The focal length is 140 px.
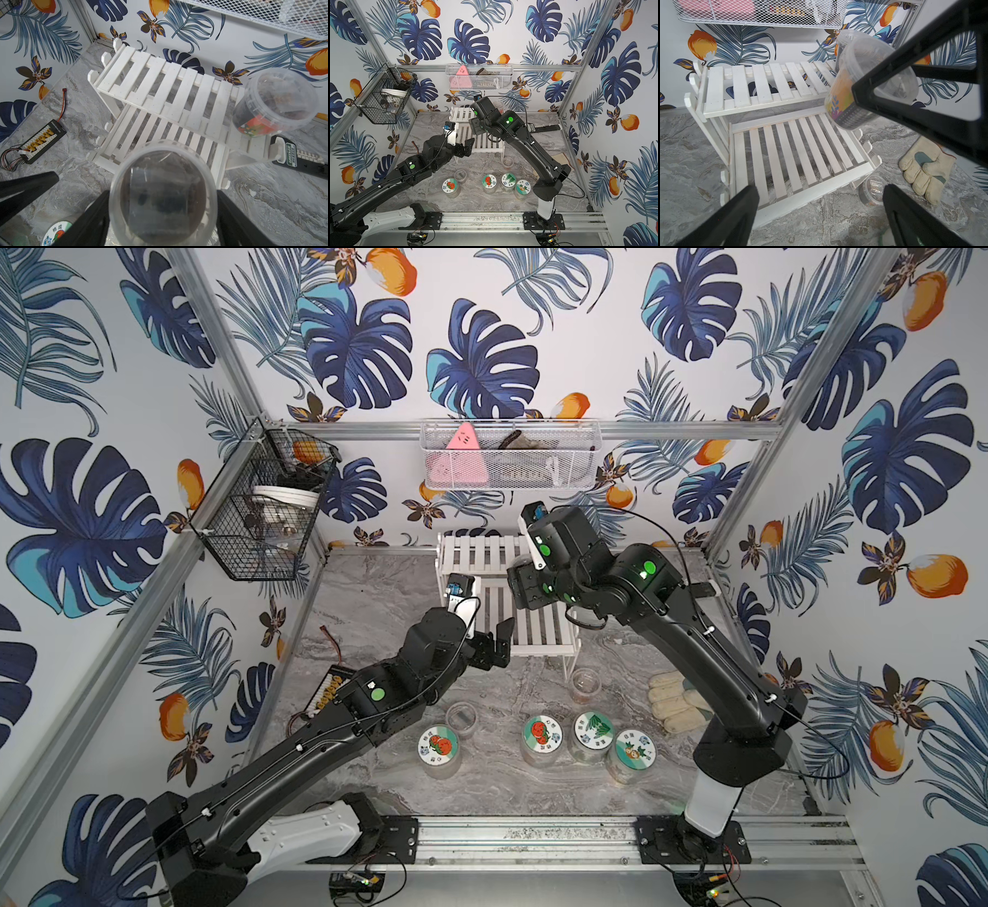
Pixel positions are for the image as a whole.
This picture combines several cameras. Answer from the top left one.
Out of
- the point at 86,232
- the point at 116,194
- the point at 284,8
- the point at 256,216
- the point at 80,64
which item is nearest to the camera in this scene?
the point at 86,232

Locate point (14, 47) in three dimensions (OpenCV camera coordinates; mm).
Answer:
(-491, -231, 444)

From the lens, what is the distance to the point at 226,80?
1.938 feet

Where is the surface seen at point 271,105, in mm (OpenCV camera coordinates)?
(118, -18, 150)

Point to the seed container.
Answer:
[162, 215]

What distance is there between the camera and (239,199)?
42.6 centimetres

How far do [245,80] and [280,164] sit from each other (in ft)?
0.996

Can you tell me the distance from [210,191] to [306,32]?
1.077 ft

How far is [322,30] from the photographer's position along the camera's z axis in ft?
0.756

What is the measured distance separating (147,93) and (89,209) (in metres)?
0.180

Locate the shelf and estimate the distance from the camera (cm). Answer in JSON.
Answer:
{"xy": [166, 83], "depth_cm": 24.0}

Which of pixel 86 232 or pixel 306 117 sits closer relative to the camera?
pixel 86 232

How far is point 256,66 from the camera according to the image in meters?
0.482

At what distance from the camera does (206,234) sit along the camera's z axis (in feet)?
0.264

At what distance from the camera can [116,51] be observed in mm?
265

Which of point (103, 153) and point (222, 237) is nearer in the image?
point (222, 237)

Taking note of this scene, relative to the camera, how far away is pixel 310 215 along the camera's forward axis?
41.5 centimetres

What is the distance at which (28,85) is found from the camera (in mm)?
525

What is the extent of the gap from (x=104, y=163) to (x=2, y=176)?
387 mm
